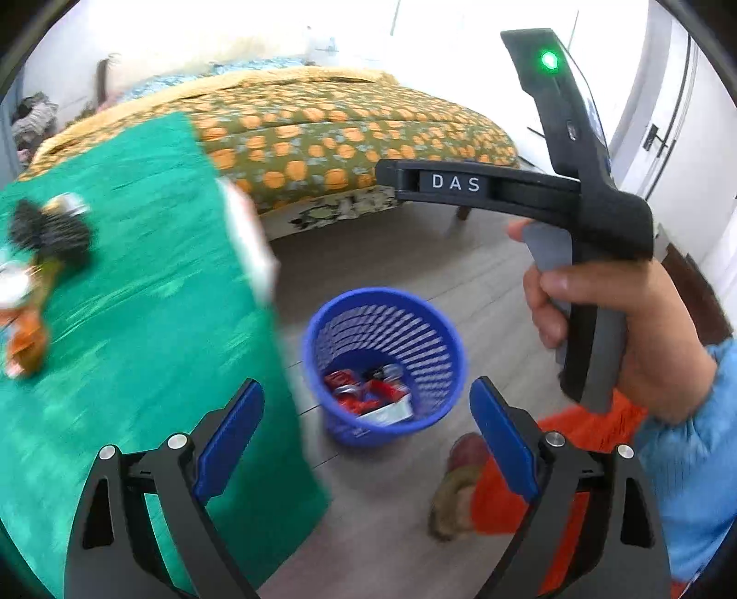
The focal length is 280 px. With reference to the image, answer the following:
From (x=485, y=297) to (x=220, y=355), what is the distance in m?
0.929

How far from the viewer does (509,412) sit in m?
0.083

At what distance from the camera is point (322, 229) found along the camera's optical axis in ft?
3.282

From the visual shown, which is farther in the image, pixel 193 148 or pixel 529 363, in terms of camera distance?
pixel 529 363

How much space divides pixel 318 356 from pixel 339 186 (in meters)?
0.353

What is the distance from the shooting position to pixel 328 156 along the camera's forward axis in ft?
1.736

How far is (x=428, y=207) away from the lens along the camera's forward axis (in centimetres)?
124.3

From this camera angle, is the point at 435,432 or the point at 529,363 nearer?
the point at 435,432

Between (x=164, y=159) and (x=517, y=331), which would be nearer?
(x=164, y=159)

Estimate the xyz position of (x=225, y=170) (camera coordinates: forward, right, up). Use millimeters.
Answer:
(431, -263, 258)

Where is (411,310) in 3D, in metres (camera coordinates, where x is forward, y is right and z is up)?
(0.514, 0.080, -0.001)

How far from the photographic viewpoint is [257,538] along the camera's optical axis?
0.104m

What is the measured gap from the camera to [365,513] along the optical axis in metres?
0.477

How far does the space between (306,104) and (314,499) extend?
0.755 metres

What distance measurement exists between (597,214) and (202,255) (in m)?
0.233

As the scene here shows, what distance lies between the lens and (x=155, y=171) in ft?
0.909

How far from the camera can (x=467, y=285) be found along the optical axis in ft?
3.116
